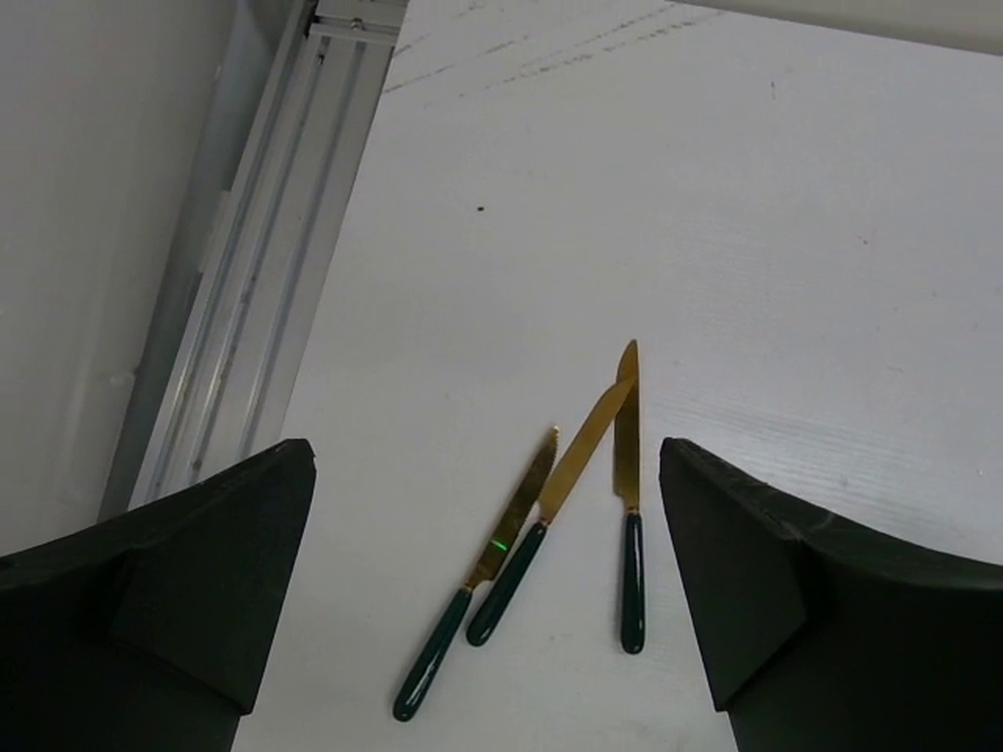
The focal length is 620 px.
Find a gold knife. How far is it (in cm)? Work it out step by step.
Position in the image: (416, 685)
Endpoints: (398, 717), (557, 444)
Size in pixels = sqrt((557 - 398)^2 + (717 - 444)^2) = 316 px
True size ≈ 18.7 cm
Depth = focal length * true size / size in pixels = 620 * 18.7 / 316 = 36.7 cm
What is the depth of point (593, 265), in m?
0.43
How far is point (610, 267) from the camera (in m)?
0.43
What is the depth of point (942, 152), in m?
0.45
